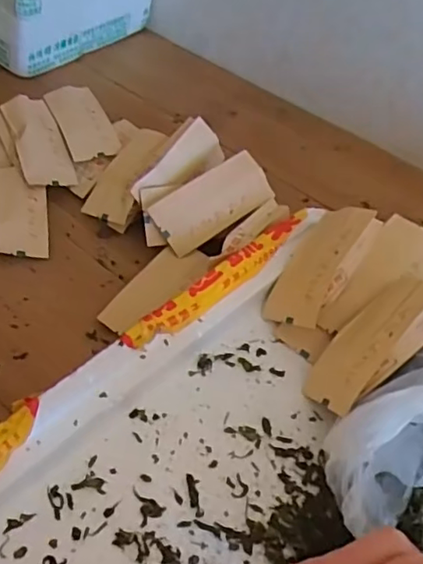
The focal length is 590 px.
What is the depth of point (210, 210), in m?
0.522
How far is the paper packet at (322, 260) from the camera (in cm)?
46.1
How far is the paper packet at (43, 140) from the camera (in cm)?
57.8
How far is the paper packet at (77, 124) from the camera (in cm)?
60.0
